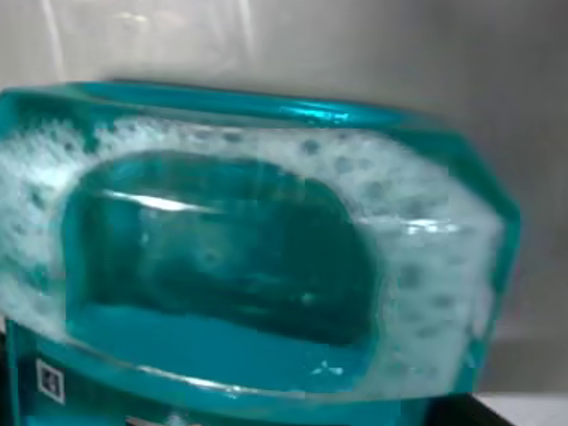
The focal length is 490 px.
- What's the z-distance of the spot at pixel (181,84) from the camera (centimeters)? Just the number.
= 8.8
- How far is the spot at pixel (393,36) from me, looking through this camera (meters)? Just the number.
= 0.082
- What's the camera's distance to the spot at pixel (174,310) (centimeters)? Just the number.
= 6.5
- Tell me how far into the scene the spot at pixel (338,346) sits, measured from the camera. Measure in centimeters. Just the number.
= 6.4
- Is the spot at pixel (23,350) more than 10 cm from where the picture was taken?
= no
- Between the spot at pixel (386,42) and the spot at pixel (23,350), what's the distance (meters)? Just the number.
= 0.075
